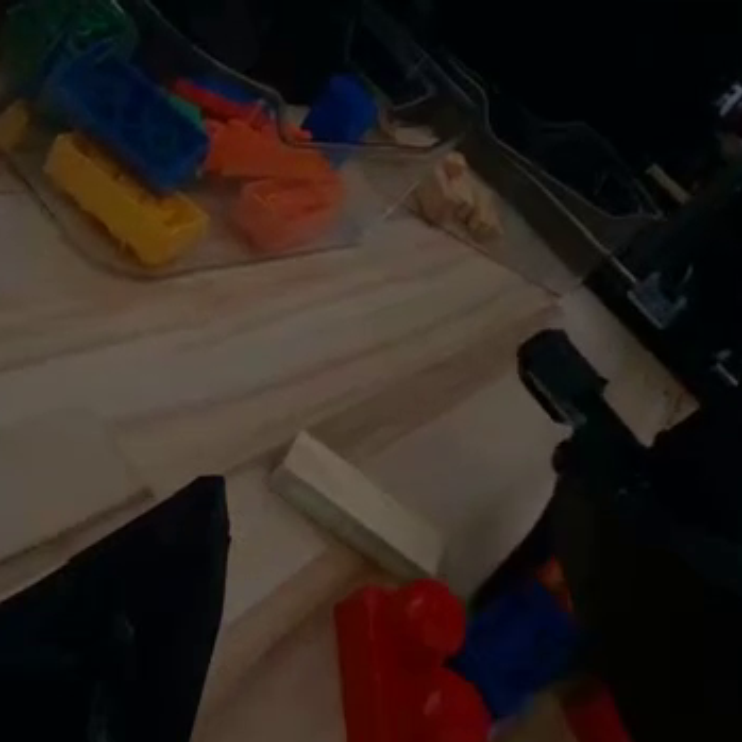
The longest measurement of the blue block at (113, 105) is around 75 mm.
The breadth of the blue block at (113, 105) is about 34 mm.
